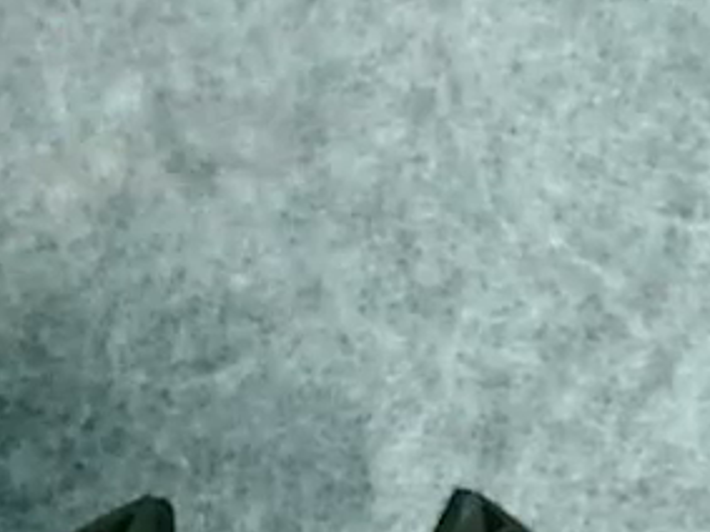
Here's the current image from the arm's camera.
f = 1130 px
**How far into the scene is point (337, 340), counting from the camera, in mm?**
In camera coordinates, point (337, 340) has a depth of 142 mm.

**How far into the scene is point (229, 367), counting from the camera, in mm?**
In camera coordinates, point (229, 367) has a depth of 138 mm.

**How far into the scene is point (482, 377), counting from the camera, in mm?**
In camera coordinates, point (482, 377) has a depth of 146 mm.

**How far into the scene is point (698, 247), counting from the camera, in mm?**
In camera coordinates, point (698, 247) has a depth of 155 mm.

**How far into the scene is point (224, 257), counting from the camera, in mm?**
In camera coordinates, point (224, 257) has a depth of 140 mm.

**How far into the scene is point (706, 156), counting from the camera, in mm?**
In camera coordinates, point (706, 156) has a depth of 158 mm.

